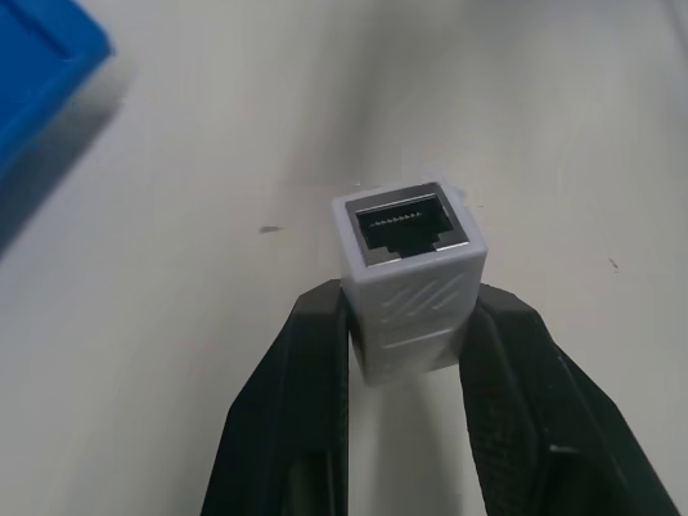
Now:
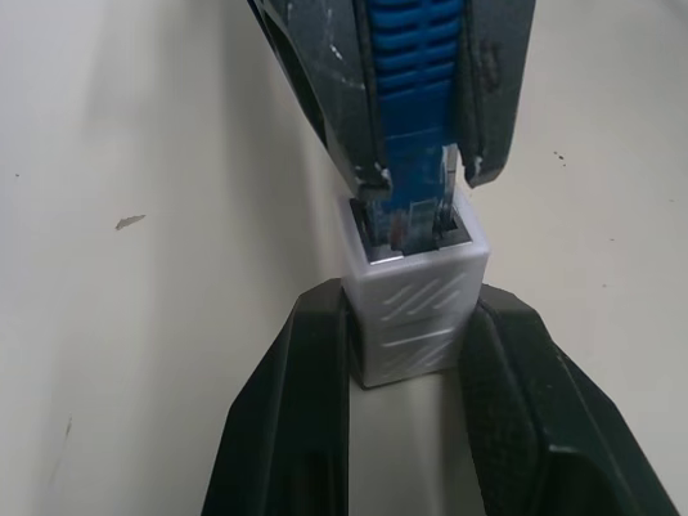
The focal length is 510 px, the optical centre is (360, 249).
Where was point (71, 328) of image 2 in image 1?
[218, 290]
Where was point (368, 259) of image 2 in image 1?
moved
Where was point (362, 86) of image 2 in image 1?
moved
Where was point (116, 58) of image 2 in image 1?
[285, 95]
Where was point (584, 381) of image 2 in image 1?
on the gripper
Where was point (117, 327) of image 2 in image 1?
[252, 298]
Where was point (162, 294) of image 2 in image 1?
[290, 283]
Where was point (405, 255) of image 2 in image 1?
moved
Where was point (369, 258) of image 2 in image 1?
moved
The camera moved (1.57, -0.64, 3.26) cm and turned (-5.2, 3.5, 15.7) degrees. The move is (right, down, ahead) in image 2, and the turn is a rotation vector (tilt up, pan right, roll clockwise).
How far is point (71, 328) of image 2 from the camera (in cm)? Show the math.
Same point in image 1: (218, 290)
Lens distortion: small
Corrected for the turn = (218, 290) rotated by (5.2, -3.5, -15.7) degrees = (196, 286)
Parallax in x = 196 − 71 = 125 px
Pixels from centre = 196 − 360 = -164 px
Depth = (focal length × move right − pixels from centre × move ahead) / parallax = (510 × 1.57 − (-164) × 3.26) / 125 = (800.7 − (-534.64)) / 125 = 1335.34 / 125 = 10.7 cm
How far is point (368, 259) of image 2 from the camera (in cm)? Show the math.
Same point in image 1: it moved, so can't triangulate
Depth by eye ≈ 7.4 cm
